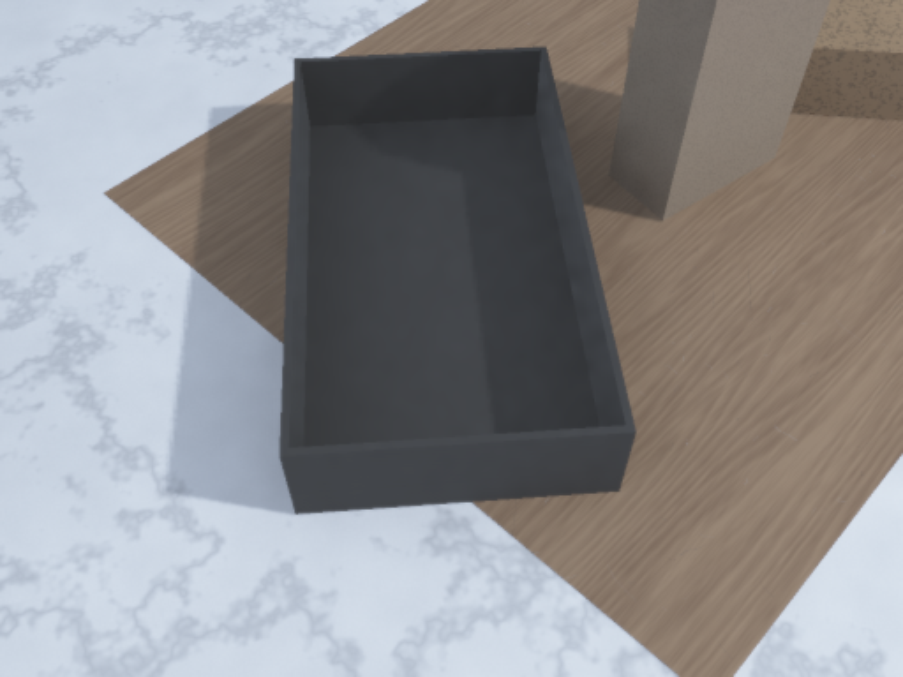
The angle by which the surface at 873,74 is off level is 90 deg.
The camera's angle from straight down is 38 deg.
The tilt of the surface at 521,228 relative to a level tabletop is 0 deg.
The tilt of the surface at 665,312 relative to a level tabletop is 0 deg.
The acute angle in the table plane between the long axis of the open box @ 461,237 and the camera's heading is 4 deg.
